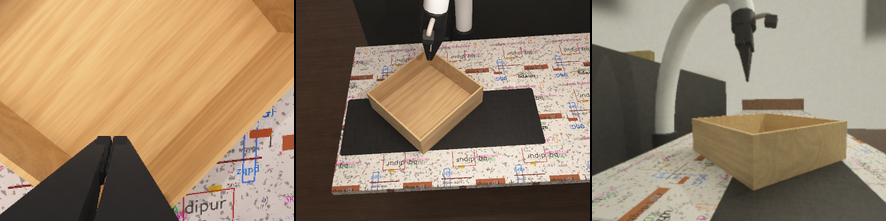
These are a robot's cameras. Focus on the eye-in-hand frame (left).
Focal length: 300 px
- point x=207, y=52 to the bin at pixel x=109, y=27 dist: 119mm
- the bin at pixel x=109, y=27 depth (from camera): 315mm
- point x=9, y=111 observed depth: 315mm
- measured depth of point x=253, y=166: 407mm
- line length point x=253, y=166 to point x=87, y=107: 237mm
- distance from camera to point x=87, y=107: 337mm
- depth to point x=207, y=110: 352mm
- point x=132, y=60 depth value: 330mm
